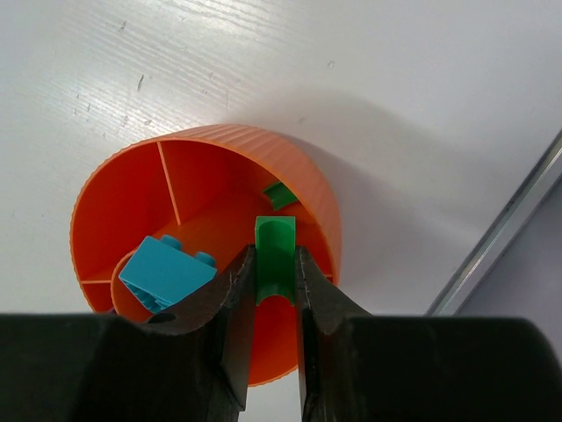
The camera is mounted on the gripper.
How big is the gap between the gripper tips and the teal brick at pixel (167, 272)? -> Roughly 4.5 centimeters
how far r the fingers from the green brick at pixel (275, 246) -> Roughly 0.9 centimeters
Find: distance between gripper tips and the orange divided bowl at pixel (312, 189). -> Roughly 4.3 centimeters
